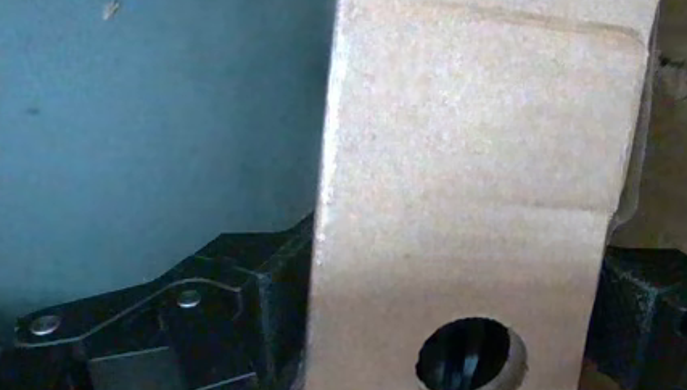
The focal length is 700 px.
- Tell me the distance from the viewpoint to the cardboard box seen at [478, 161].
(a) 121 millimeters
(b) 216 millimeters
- (a) 121 millimeters
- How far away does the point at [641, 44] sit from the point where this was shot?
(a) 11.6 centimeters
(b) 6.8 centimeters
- (a) 11.6 centimeters
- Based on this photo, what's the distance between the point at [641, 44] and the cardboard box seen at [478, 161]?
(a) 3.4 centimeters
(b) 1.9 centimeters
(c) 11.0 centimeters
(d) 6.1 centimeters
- (a) 3.4 centimeters
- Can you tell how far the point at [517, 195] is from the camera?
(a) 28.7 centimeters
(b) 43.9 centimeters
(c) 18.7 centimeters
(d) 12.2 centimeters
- (d) 12.2 centimeters
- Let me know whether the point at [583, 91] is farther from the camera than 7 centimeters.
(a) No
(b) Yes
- (b) Yes
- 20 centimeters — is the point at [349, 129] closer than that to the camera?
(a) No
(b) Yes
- (b) Yes
